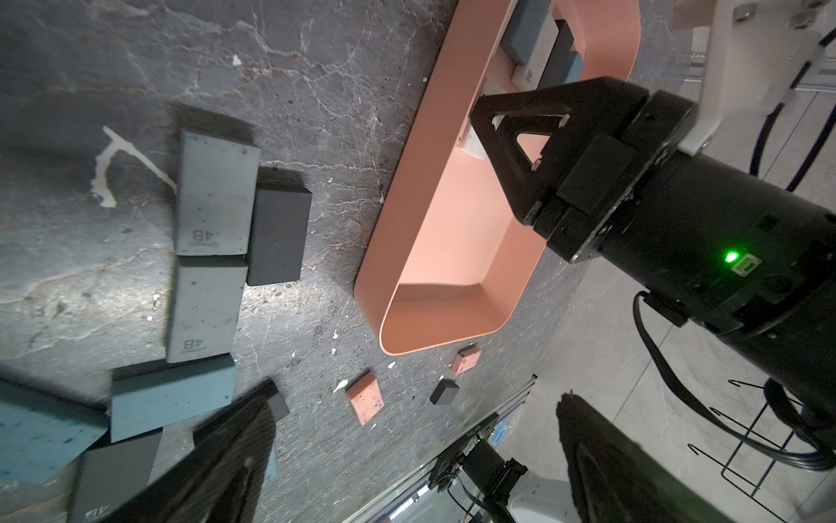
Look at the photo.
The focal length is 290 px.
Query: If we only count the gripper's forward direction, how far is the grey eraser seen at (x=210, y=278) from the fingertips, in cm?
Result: 4.2 centimeters
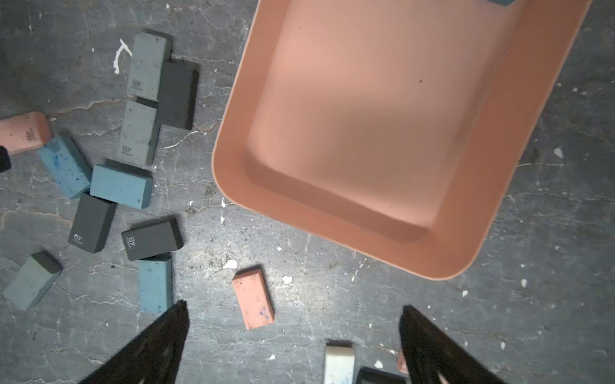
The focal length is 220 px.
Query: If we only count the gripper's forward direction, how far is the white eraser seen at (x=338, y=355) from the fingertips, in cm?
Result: 4.8 centimeters
